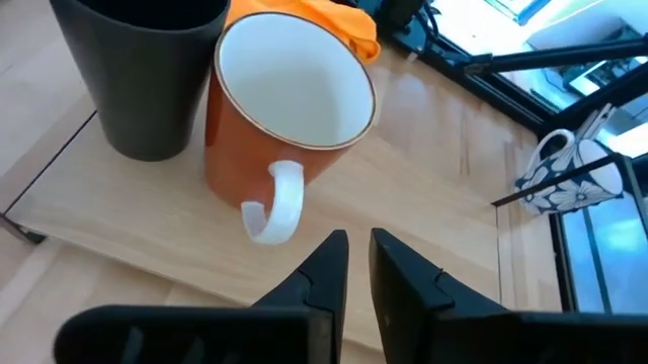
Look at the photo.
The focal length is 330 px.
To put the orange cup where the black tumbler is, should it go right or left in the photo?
Left
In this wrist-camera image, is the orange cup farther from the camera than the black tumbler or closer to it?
Farther
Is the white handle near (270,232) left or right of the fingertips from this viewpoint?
Left
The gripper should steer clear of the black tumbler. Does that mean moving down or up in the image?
Down
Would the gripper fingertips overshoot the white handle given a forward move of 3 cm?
No
